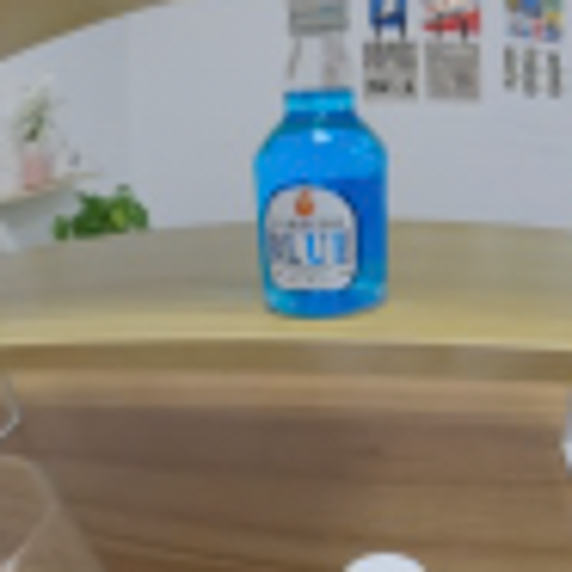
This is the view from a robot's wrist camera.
Input: Say the depth of the wooden shelf @ column 482, row 310. Answer in m.
Output: 0.159 m
Input: Which is nearer to us in this shot, the tabletop @ column 298, row 495 or the blue bottle @ column 322, row 199?
Output: The blue bottle
Input: what is distance of the point at column 298, row 218 to the camera
Answer in m.
Output: 0.150 m
